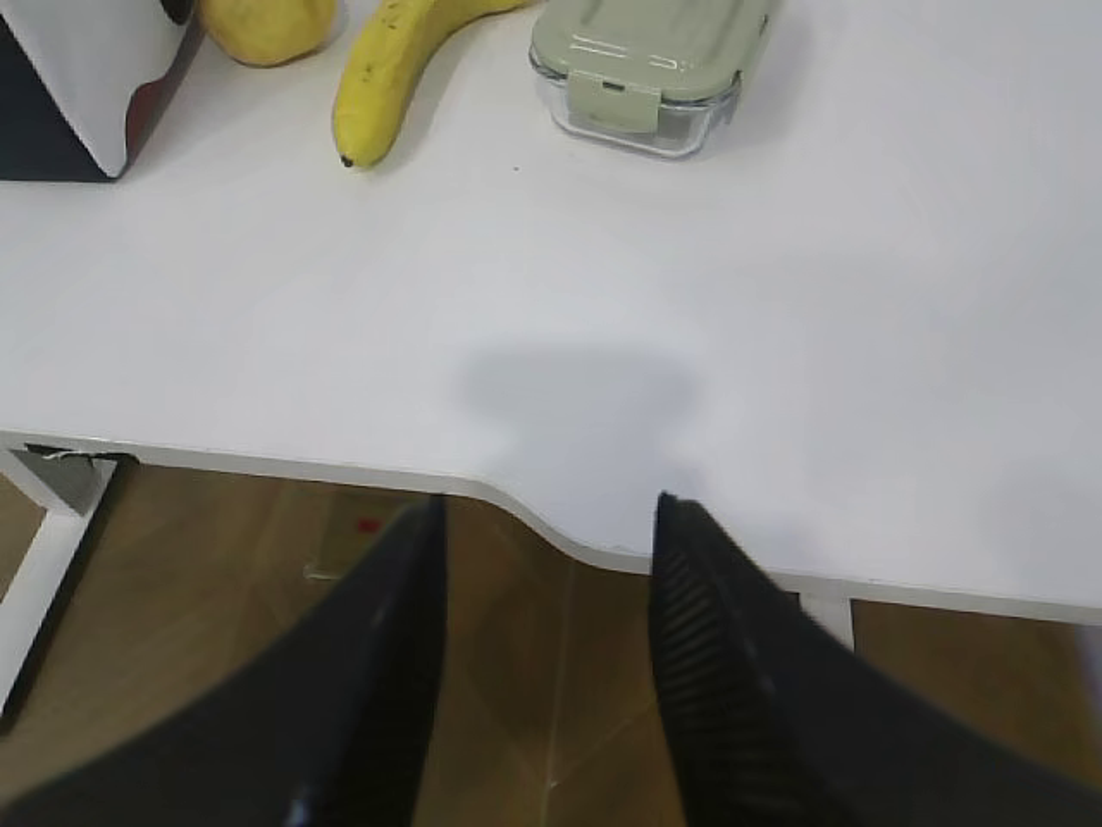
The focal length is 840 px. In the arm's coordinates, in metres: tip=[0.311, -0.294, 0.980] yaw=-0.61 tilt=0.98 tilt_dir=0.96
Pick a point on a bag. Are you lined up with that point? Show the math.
Bag: pixel (90, 68)
Going straight down, the gripper lands at: (540, 757)
Offset right in the image ≈ -0.206 m
Offset up in the image ≈ 0.294 m
Image right, in the arm's axes = (cos(yaw), sin(yaw)) = (cos(-0.61), sin(-0.61)) = (0.820, -0.573)
Image up, in the arm's axes = (-sin(yaw), cos(yaw)) = (0.573, 0.820)
Move = offset right * image right + offset up * image up = -0.206 * (0.820, -0.573) + 0.294 * (0.573, 0.820) = (0.000, 0.359) m
Target = tip + move = (0.311, -0.294) + (0.000, 0.359) = (0.311, 0.065) m
Distance to move = sqrt(0.000^2 + 0.359^2) = 0.359 m
Lined up (within 0.02 m)? 0.359 >= 0.02, so no
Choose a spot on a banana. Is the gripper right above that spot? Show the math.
Banana: pixel (403, 33)
Going straight down, the gripper lands at: (540, 757)
Offset right in the image ≈ -0.067 m
Offset up in the image ≈ 0.345 m
Image right, in the arm's axes = (cos(yaw), sin(yaw)) = (cos(-0.61), sin(-0.61)) = (0.820, -0.573)
Image up, in the arm's axes = (-sin(yaw), cos(yaw)) = (0.573, 0.820)
Move = offset right * image right + offset up * image up = -0.067 * (0.820, -0.573) + 0.345 * (0.573, 0.820) = (0.143, 0.321) m
Target = tip + move = (0.311, -0.294) + (0.143, 0.321) = (0.454, 0.027) m
Distance to move = sqrt(0.143^2 + 0.321^2) = 0.351 m
Lined up (within 0.02 m)? 0.351 >= 0.02, so no
